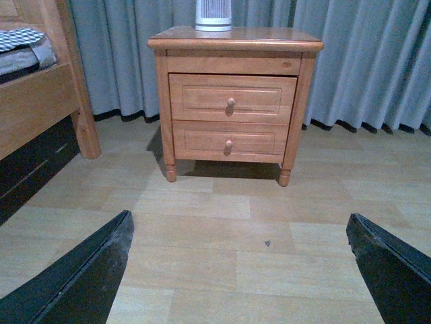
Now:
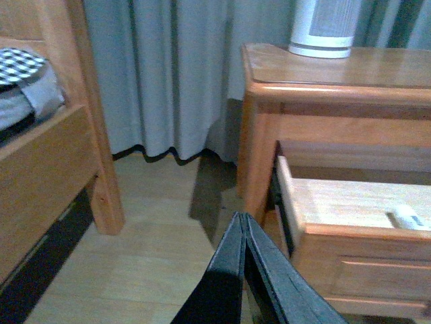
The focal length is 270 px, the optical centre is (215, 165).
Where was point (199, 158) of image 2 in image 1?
hidden
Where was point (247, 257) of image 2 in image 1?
on the gripper
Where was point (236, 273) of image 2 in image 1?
on the gripper
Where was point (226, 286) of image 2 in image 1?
on the gripper
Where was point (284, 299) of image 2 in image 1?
on the gripper
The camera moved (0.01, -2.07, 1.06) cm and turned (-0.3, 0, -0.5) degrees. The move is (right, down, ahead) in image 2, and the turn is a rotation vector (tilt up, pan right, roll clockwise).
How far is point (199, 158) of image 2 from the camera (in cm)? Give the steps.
In image 1: hidden, so can't triangulate
Estimated depth ≈ 122.4 cm
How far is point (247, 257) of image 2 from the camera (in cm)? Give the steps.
In image 1: it moves with the camera, so can't triangulate
Estimated depth ≈ 8.2 cm
